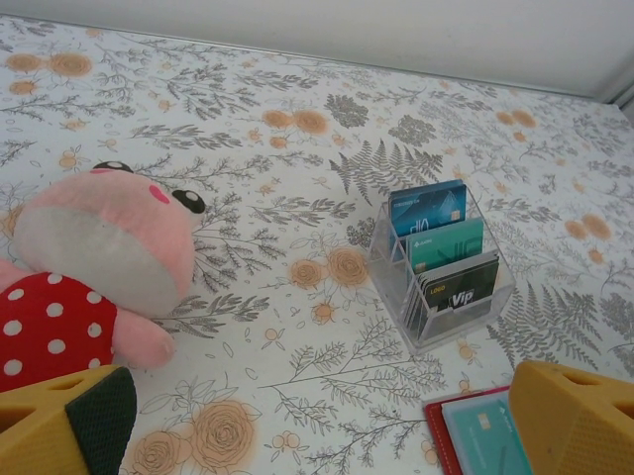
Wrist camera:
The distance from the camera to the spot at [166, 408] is 26 centimetres.
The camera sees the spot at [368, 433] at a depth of 29 centimetres.
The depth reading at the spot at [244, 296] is 32 centimetres.
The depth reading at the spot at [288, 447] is 27 centimetres.
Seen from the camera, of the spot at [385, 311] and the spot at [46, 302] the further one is the spot at [385, 311].
